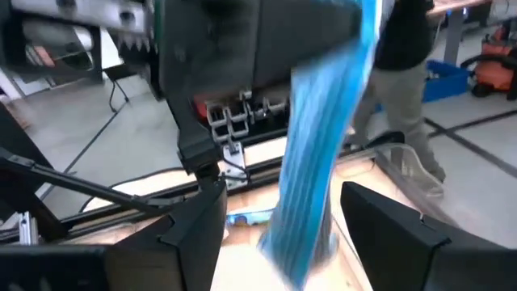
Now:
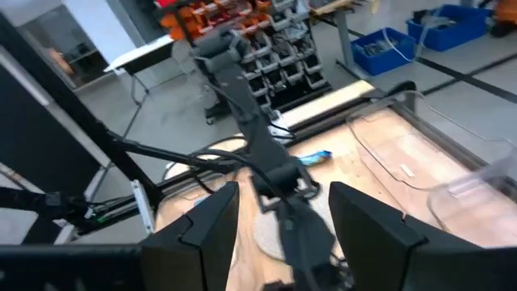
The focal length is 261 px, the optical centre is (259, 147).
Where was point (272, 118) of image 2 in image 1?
[230, 152]
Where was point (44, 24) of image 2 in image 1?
hidden
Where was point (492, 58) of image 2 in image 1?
[473, 117]
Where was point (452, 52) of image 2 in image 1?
[435, 104]
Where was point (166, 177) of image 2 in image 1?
[86, 208]
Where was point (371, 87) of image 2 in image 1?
[354, 132]
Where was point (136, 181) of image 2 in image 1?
[26, 214]
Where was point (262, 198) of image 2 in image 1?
out of view
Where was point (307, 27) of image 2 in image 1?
hidden
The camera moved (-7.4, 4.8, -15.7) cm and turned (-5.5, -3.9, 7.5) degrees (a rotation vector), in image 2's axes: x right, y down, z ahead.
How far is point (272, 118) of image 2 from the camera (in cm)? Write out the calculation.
Match in image 1: (230, 152)
Lens distortion: small
Without the rotation = (230, 152) rotated by (5.5, 3.9, -7.5) degrees = (247, 130)
Parallax in x = 247 − 272 = -25 px
Pixels from centre = 247 − 259 = -12 px
Depth = (focal length × move right − pixels from centre × move ahead) ÷ parallax = (261 × (-7.4) − (-12) × (-15.7)) ÷ (-25) = (-1931.4 − 188.4) ÷ (-25) = -2119.8 ÷ (-25) = 84.8 cm
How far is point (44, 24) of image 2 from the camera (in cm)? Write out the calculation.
Match in image 1: hidden, so can't triangulate
Estimated depth ≈ 430.4 cm
